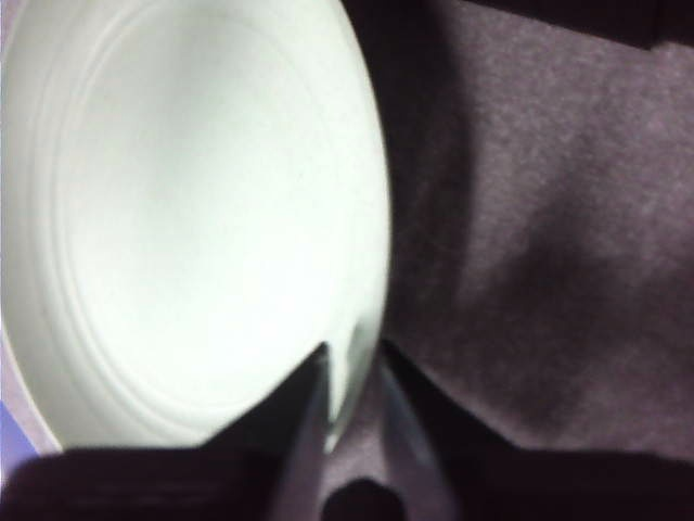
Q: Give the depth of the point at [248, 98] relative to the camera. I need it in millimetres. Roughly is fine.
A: 149 millimeters.
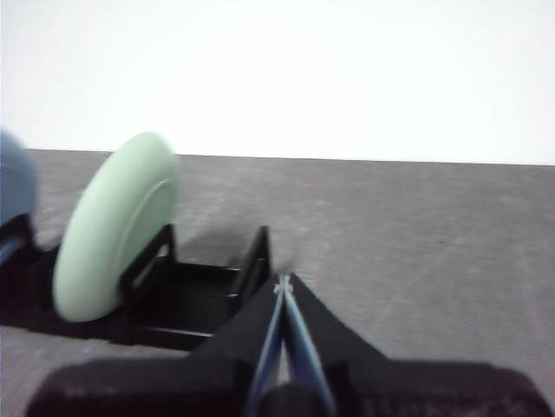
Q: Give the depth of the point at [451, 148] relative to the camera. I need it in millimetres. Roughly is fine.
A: 760 millimeters.
